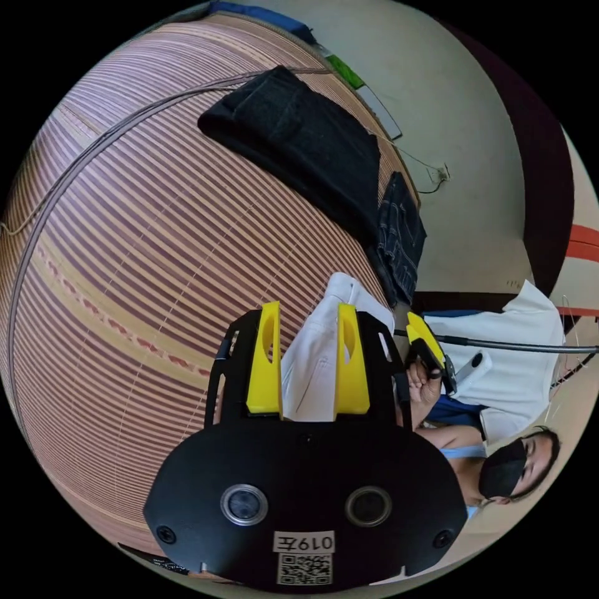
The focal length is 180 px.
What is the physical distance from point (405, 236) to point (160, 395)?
64.3 centimetres

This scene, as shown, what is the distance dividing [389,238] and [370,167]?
183 millimetres

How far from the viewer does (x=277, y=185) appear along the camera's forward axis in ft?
0.715

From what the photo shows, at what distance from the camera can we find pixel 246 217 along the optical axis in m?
0.196

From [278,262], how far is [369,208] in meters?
0.221

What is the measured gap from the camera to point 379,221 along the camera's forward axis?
366 millimetres

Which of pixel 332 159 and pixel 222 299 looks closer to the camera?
pixel 222 299

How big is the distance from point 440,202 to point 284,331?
1163mm

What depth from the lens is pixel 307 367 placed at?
0.232 meters

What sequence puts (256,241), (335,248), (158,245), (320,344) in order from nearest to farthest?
(158,245), (256,241), (320,344), (335,248)

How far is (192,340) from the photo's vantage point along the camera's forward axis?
6.69 inches

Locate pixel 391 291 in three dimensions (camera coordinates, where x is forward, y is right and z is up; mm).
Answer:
(416, 227, 33)

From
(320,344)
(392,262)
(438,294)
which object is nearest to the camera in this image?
(320,344)

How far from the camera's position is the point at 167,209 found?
0.456 feet

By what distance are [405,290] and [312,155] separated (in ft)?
1.228

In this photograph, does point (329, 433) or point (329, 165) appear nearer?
point (329, 433)

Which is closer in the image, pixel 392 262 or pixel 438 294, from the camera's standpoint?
pixel 392 262

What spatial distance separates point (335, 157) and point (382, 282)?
297 millimetres

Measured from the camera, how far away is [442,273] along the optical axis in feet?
3.970

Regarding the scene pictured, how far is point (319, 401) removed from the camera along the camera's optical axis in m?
0.266

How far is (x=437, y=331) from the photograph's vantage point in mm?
606

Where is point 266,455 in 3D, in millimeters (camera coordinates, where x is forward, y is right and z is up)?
(42, -11, -47)

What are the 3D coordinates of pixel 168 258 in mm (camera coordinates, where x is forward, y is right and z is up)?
(148, -139, 47)
